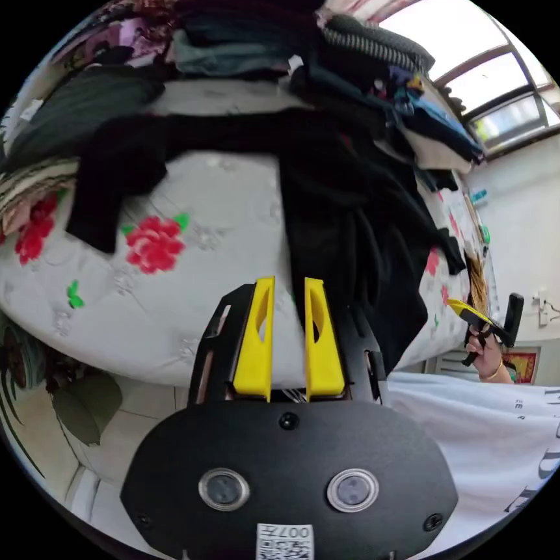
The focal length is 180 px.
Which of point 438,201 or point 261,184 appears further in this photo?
point 438,201

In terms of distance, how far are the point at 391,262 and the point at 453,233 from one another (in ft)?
2.617

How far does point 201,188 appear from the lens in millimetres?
264

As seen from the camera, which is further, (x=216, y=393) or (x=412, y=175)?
(x=412, y=175)

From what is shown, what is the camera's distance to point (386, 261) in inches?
14.04

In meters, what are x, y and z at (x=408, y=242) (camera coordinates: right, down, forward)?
(0.357, -0.104, 0.425)

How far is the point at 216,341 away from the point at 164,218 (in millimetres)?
245

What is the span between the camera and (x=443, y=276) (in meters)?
0.533

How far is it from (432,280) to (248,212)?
0.605 metres

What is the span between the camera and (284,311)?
0.911 ft

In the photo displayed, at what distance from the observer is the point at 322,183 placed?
32.4cm

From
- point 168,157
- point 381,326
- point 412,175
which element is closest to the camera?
point 168,157

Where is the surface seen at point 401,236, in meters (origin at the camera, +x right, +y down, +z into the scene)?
(0.325, -0.118, 0.415)

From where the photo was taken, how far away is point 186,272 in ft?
0.777

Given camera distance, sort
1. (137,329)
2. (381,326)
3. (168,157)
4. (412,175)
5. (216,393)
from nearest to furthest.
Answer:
(216,393), (137,329), (168,157), (381,326), (412,175)

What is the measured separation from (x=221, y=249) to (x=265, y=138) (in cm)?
23.8

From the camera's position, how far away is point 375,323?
1.112 ft

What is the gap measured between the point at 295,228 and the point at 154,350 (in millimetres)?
285

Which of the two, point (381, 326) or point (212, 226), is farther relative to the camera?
point (381, 326)

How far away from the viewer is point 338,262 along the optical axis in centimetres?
32.7

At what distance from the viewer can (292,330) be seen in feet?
0.910

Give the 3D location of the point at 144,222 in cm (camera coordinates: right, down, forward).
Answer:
(-20.4, -8.5, 22.3)

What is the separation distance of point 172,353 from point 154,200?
22.7cm
